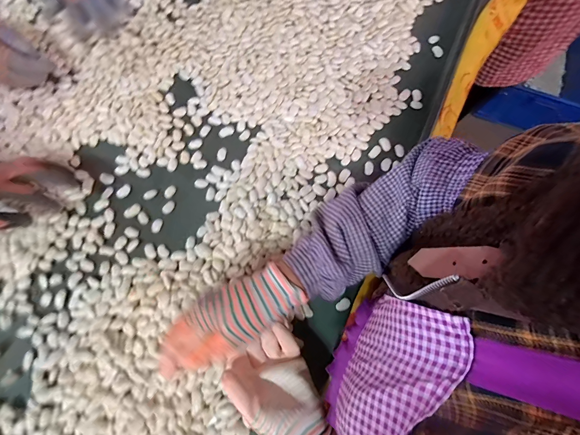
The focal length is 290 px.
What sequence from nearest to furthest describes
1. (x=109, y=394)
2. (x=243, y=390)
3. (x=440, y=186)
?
(x=440, y=186), (x=243, y=390), (x=109, y=394)

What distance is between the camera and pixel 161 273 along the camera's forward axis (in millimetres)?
426

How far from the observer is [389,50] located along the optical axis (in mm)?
517

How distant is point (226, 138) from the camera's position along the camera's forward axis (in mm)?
489

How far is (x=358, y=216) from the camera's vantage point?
11.99 inches

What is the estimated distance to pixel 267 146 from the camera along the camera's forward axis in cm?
47.8

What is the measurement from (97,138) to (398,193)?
0.477 m

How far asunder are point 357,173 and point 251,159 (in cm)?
17.5

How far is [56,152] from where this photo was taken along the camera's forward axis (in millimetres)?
469

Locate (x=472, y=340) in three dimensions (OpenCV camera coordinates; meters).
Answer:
(0.112, 0.075, 0.179)

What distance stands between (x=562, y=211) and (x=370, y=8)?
551mm

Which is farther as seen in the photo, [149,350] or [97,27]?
[97,27]

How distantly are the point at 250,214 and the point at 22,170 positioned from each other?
0.960ft

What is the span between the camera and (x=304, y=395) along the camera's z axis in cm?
33.3

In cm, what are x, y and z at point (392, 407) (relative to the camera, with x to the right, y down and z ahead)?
(7.4, 13.7, 21.1)

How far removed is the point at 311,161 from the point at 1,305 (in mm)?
506

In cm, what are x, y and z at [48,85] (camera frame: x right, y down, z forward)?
(-41.0, -22.3, 49.5)

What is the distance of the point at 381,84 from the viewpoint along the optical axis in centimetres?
50.6

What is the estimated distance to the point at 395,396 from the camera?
0.210 meters

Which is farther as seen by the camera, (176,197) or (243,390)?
(176,197)

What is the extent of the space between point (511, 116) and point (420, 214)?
1377 mm

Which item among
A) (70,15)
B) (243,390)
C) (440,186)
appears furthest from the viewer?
(70,15)

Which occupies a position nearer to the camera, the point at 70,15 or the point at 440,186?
the point at 440,186
